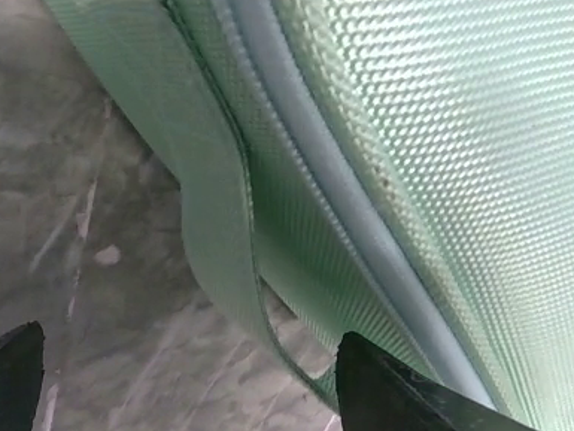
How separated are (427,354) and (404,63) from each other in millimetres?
62

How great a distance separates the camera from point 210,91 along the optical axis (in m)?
0.105

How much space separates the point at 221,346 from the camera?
0.662ft

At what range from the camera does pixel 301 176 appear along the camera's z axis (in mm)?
107

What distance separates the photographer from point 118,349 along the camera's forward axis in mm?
175

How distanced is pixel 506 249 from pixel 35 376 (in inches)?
4.37

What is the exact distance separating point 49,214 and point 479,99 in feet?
0.349

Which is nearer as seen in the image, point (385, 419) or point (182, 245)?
point (385, 419)

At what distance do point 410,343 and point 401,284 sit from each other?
0.018m

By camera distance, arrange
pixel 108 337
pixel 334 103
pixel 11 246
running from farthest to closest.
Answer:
pixel 108 337, pixel 11 246, pixel 334 103

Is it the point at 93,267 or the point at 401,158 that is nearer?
the point at 401,158

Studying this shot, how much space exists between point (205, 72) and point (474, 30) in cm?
4.9

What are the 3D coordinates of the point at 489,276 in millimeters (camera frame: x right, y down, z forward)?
(42, 13, 128)

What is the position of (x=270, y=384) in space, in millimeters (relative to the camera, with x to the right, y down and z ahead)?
(-6, 66, 224)

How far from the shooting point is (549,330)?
14.4 cm

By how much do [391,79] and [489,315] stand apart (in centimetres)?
5.8

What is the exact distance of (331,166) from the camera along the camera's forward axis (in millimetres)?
104

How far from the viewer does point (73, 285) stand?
0.160 meters

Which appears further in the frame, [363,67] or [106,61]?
[106,61]

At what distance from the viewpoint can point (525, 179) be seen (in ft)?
0.419

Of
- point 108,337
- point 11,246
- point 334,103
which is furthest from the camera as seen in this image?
point 108,337

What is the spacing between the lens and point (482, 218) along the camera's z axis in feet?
0.404

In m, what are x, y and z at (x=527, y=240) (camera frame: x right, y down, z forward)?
(0.051, 0.006, 0.132)
